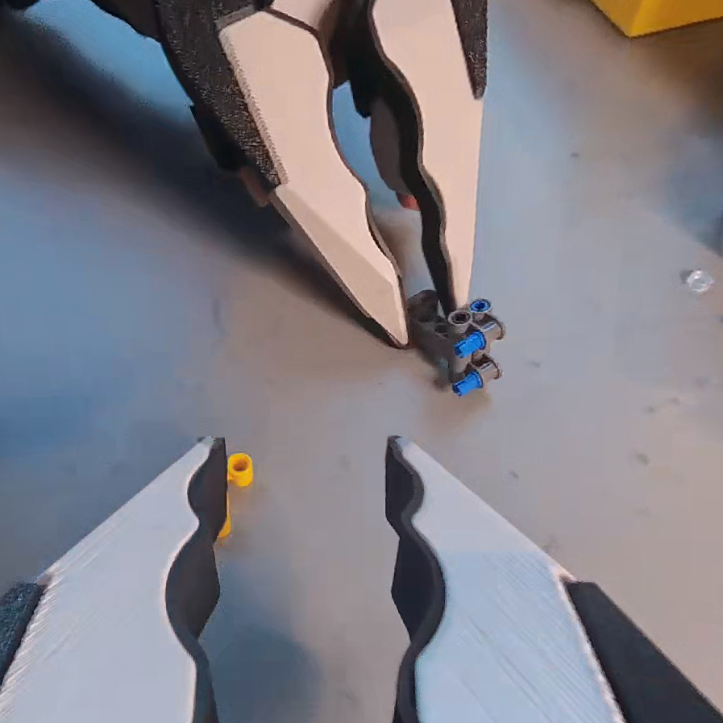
> Depth reading at point (307, 583)?
17.5cm
> I want to know how far point (509, 401) is from the camera.
22.2cm
> Has point (315, 319) got more than 40cm of space between it and the camera? Reply YES or NO.
NO
> Please determine whether point (14, 599) is closer to the camera than point (594, 370). Reply YES or NO.
YES
> Report the depth value at point (609, 43).
35.7cm
> Can you estimate how far point (403, 92) is from point (509, 401)?
9.8cm
> Distance of point (315, 319) relative to point (307, 583)?
9.7cm
